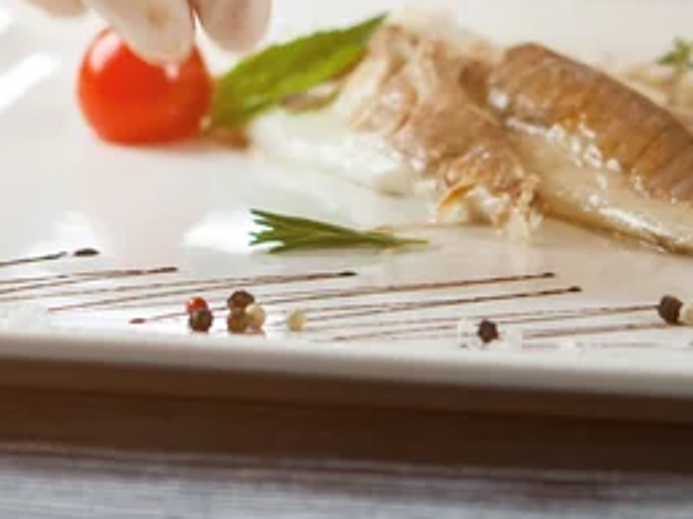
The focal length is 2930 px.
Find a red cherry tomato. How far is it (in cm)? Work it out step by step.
Location: (140, 94)
Endpoints: (78, 78), (207, 111)
Size in the image = sqrt((207 - 78)**2 + (111 - 78)**2) = 133 px
Real size ~ 2.8 cm
Depth = focal length * real size / size in the image = 2930 * 2.8 / 133 = 61.7 cm
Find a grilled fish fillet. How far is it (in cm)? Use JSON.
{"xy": [635, 167], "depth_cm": 56.0}
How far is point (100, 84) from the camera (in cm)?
61.2
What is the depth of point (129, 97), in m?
0.607
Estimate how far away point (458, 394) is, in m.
0.470
